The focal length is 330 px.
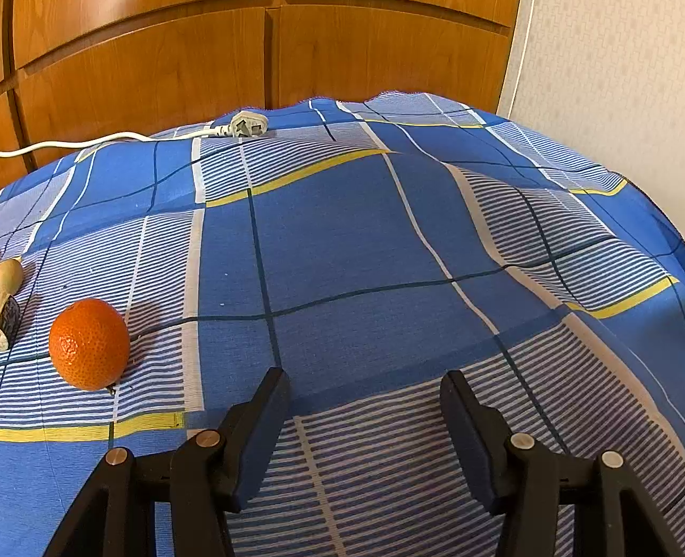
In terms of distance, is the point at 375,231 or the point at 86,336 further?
the point at 375,231

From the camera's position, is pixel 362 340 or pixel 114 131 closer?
pixel 362 340

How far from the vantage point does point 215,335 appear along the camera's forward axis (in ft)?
0.443

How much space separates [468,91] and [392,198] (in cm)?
40.7

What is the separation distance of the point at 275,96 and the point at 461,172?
0.305 meters

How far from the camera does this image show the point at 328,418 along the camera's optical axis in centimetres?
11.1

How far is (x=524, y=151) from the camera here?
1.086ft

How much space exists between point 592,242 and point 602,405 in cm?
11.9

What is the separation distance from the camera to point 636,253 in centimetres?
16.0

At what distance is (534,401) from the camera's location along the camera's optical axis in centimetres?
11.3

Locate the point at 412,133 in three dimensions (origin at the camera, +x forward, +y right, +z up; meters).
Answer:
(0.328, 0.075, 0.159)

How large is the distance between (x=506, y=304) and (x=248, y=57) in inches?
15.93

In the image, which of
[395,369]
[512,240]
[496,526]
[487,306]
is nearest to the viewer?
[496,526]

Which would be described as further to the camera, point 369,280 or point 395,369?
point 369,280

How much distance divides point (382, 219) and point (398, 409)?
12.0 cm

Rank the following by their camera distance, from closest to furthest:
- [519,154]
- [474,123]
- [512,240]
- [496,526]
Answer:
1. [496,526]
2. [512,240]
3. [519,154]
4. [474,123]

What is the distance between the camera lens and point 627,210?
0.844 ft

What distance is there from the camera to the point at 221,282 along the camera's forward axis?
0.159 meters

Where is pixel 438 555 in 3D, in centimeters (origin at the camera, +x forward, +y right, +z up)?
(7.2, 2.9, -8.8)

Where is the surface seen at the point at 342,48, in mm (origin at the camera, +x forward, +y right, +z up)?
(362, -5, 311)

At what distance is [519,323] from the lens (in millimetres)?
143

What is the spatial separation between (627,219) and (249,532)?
403mm

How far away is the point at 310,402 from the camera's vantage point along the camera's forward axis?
0.380 feet
